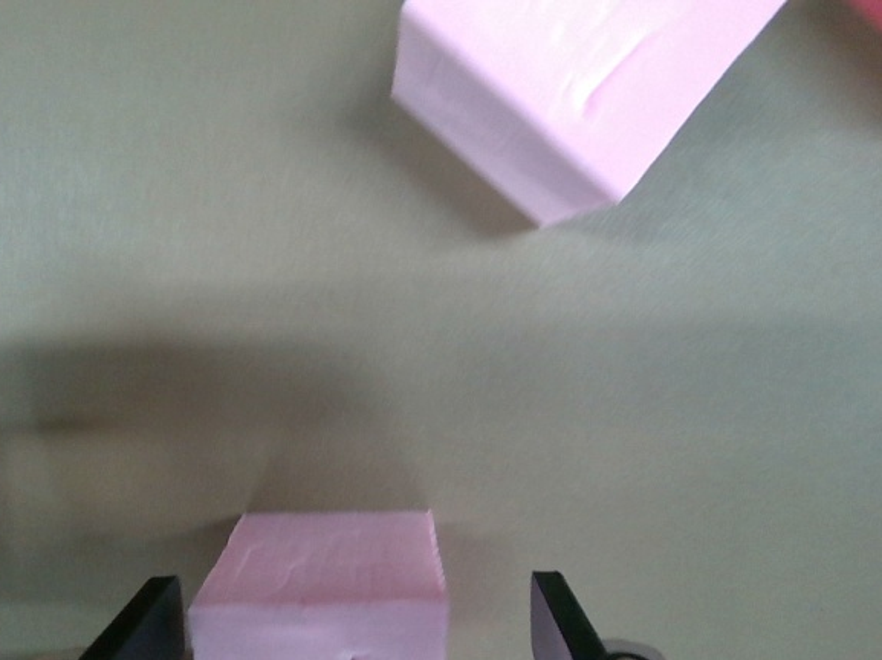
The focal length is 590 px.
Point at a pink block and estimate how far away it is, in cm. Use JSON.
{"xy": [320, 610], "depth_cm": 13.6}
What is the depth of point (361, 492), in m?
0.194
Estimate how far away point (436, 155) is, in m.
0.180
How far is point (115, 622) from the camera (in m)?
0.124
